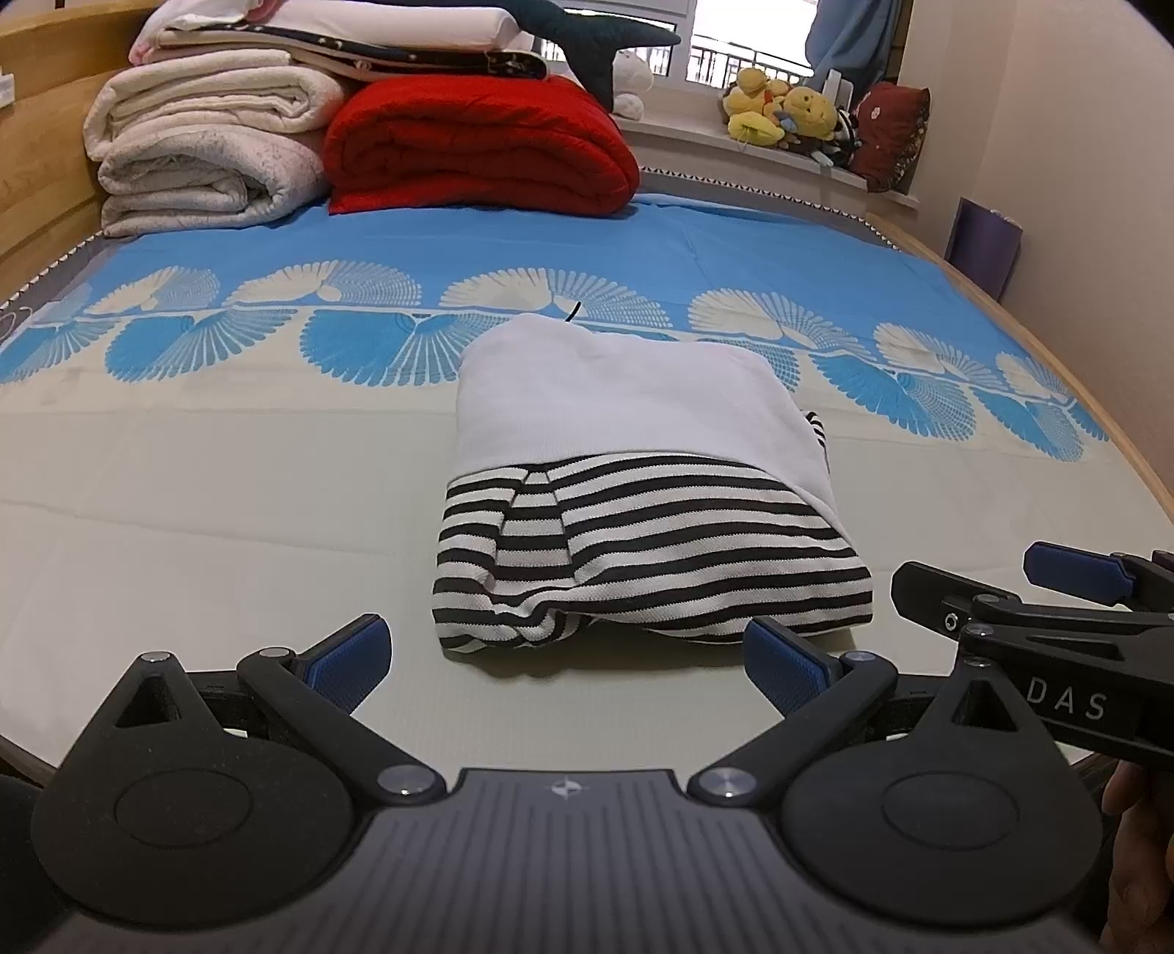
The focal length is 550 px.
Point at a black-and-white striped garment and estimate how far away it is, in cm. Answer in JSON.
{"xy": [674, 544], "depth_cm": 28.4}
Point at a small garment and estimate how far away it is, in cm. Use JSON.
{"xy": [654, 485], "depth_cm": 29.8}
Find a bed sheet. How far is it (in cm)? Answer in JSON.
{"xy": [226, 425], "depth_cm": 41.1}
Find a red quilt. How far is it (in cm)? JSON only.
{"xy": [413, 140], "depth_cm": 76.2}
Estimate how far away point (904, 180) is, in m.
1.228
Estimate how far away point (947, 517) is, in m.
0.427
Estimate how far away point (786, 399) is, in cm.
38.2
